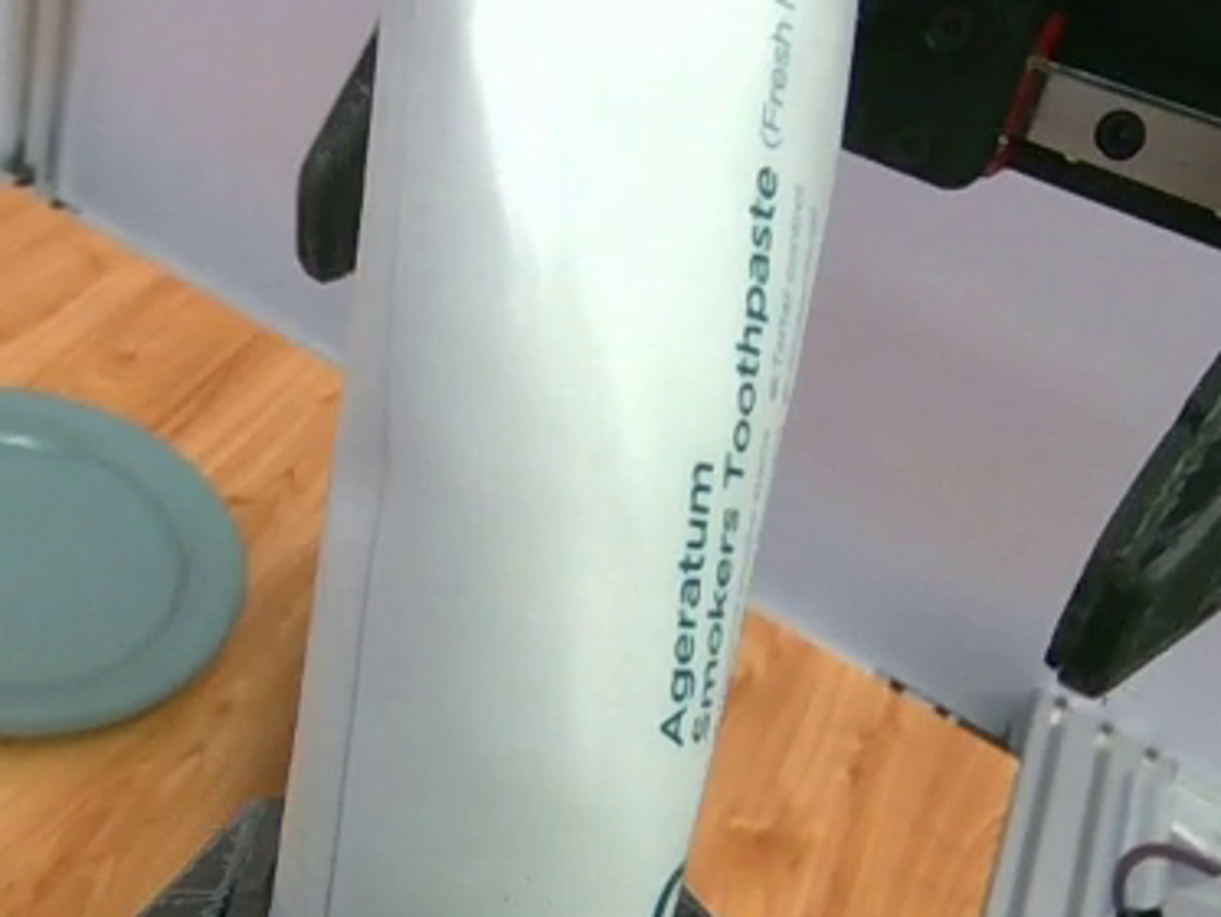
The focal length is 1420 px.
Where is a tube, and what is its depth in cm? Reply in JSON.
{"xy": [620, 11], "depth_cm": 8.1}
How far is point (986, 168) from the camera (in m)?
0.178
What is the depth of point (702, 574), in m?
0.087
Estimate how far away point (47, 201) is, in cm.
93.5
